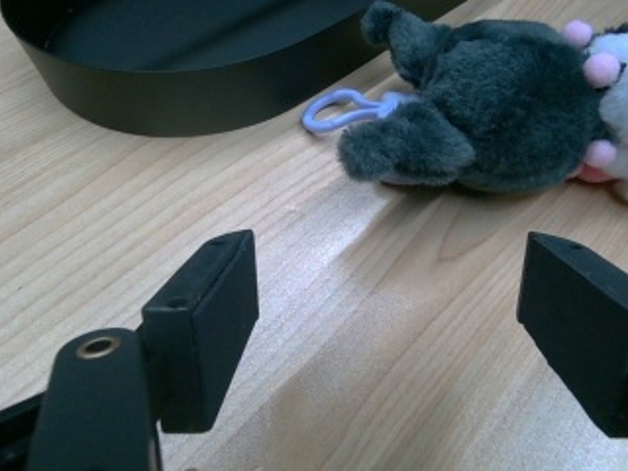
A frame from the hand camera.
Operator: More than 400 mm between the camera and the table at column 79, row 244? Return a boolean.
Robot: False
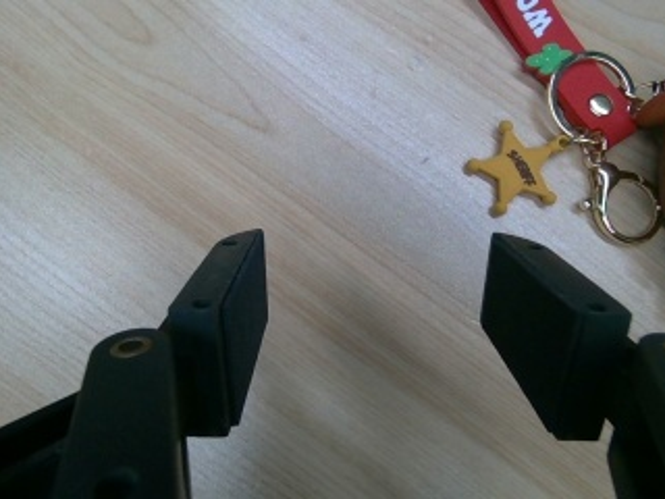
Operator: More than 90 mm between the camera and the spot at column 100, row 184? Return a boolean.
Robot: True
